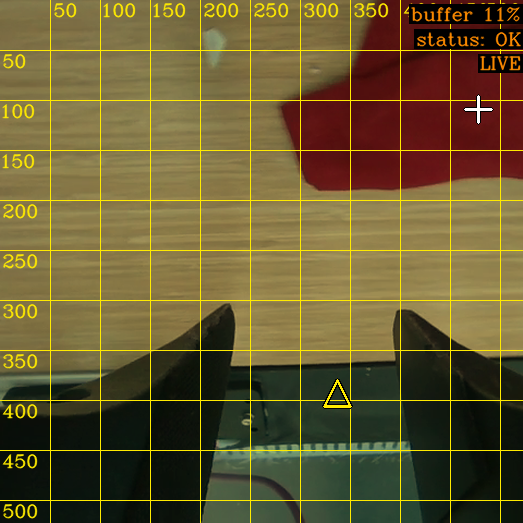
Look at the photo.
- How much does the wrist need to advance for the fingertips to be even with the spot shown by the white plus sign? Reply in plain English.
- I'd say 10.8 centimeters.
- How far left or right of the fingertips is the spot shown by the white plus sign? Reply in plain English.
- 7.8 centimeters right, approximately.
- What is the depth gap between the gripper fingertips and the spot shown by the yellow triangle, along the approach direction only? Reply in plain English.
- Roughly 6.0 centimeters.
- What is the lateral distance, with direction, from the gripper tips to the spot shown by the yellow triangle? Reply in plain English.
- My estimate is 1.2 centimeters right.
